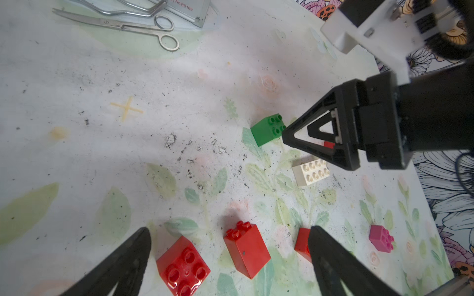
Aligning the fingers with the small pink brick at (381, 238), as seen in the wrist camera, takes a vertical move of 20.0 centimeters down.
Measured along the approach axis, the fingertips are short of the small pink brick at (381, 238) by 13.8 centimeters.
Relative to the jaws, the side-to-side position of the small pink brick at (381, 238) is 27.7 centimeters to the right.
